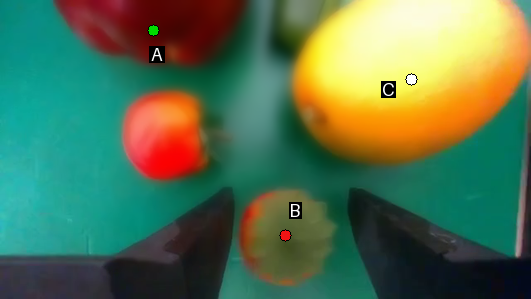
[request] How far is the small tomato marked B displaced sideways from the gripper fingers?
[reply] 0.4 cm left
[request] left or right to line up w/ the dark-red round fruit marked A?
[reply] left
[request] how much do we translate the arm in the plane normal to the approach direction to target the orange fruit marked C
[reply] 2.7 cm right, then 4.9 cm up
